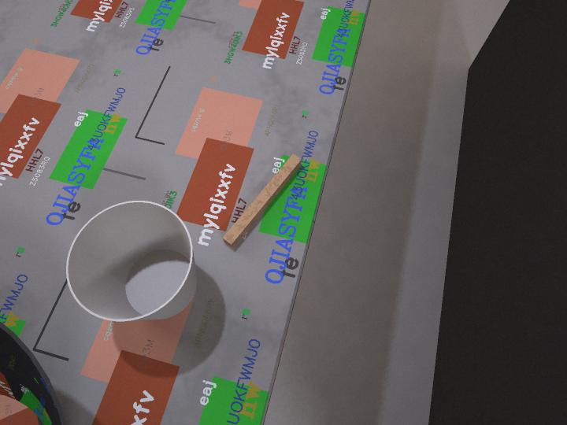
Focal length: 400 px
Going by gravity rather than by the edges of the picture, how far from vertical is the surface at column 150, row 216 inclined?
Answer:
Approx. 9°
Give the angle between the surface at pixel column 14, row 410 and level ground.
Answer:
Approx. 0°
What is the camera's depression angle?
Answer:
Approx. 67°
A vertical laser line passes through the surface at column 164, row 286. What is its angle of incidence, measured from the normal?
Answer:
Approx. 0°
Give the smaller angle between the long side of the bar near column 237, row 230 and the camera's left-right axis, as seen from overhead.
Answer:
Approx. 54°
